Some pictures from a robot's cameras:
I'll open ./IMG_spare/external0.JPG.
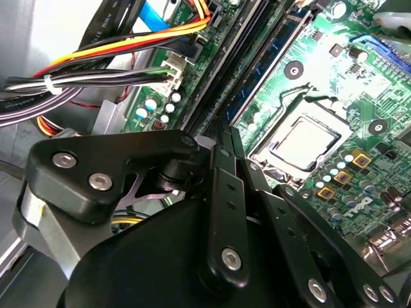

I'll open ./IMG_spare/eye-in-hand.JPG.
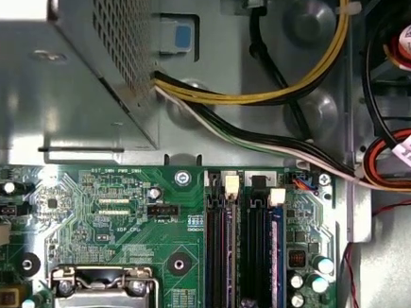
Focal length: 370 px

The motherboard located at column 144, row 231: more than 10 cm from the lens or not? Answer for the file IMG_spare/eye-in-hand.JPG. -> Yes.
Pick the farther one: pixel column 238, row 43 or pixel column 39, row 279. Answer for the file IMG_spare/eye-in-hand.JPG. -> I think pixel column 238, row 43.
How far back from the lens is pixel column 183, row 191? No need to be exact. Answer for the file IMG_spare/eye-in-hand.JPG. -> Estimated at 19 cm.
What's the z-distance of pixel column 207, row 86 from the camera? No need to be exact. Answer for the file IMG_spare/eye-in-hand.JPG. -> Pixel column 207, row 86 sits about 21 cm away.
